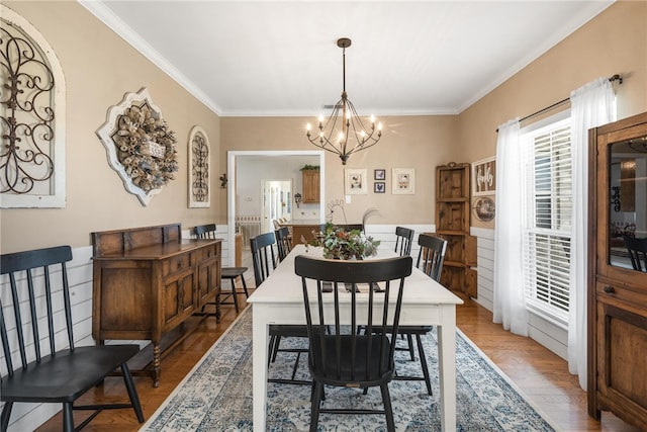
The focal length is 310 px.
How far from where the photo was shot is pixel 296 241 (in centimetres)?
636

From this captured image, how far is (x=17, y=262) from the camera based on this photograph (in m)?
1.58

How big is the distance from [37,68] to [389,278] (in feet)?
7.58

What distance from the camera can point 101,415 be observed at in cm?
192

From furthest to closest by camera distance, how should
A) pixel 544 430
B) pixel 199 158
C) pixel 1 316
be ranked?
pixel 199 158
pixel 544 430
pixel 1 316

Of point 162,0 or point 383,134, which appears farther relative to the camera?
point 383,134

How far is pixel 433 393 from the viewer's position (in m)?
2.12

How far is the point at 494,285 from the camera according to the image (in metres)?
3.44

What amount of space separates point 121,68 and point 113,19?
34cm

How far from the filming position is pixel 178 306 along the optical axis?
2.48 metres

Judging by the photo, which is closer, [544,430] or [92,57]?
[544,430]

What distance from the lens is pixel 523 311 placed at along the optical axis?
3084mm

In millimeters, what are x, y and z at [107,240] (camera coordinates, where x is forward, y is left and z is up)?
(2371, 1626, -183)

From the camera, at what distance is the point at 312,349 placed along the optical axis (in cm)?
153

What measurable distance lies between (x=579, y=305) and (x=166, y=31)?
12.6ft

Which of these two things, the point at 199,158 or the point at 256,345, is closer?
the point at 256,345

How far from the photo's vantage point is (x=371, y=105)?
453 cm

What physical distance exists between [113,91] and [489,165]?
3913 mm

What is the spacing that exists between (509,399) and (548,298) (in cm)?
126

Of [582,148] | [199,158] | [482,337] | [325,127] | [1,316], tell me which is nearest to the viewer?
[1,316]

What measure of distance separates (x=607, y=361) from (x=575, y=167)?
1.31m

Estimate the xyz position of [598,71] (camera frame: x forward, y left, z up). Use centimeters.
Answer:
(225, -197, 103)

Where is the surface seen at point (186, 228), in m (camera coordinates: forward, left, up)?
(3.70, 1.61, -0.14)
